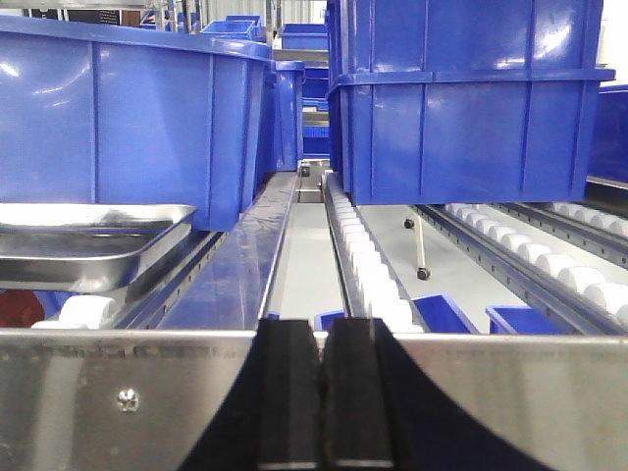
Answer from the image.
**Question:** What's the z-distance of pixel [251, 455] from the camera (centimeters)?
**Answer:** roughly 7.0 cm

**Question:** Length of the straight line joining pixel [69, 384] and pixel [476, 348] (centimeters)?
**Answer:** roughly 15.6 cm

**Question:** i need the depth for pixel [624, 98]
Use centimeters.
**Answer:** roughly 79.1 cm

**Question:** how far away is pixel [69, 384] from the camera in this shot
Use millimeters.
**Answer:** roughly 183 mm

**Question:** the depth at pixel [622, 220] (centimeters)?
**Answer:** roughly 54.2 cm

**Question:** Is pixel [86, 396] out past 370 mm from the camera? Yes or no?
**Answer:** no

